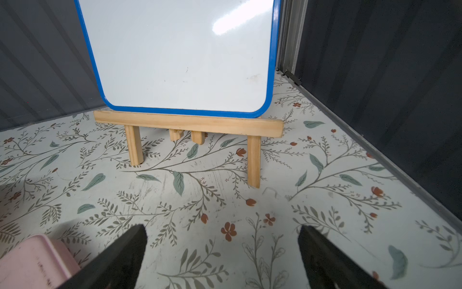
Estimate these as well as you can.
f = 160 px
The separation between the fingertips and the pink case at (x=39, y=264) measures 0.22 meters.
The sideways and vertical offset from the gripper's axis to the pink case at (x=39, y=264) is 0.20 meters left and 0.10 meters down.
